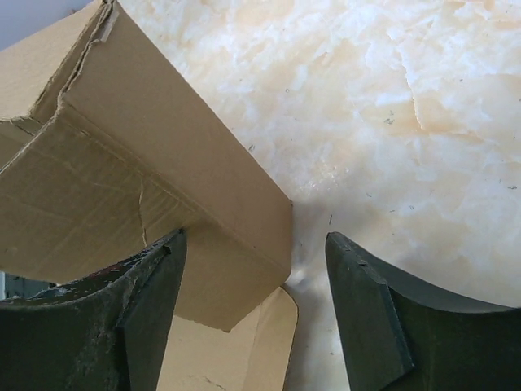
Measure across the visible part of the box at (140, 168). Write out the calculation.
Real size: about 12.1 cm
Edges: (19, 275), (209, 108)
Size in the image = sqrt((209 - 19)^2 + (275 - 108)^2) = 253 px
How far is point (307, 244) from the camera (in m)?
0.24
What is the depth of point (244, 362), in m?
0.24
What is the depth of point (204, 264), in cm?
17.7
